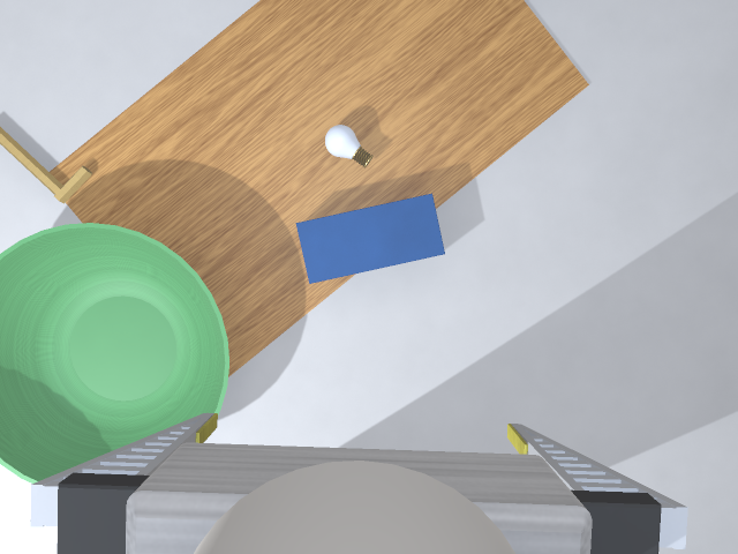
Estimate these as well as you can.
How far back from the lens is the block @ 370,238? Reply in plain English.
0.382 m from the camera.

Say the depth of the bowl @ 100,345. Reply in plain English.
Somewhere near 0.405 m.

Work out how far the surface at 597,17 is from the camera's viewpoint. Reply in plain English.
0.412 m or so.

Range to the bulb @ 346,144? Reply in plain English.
Somewhere near 0.387 m.

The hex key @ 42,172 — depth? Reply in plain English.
About 0.395 m from the camera.

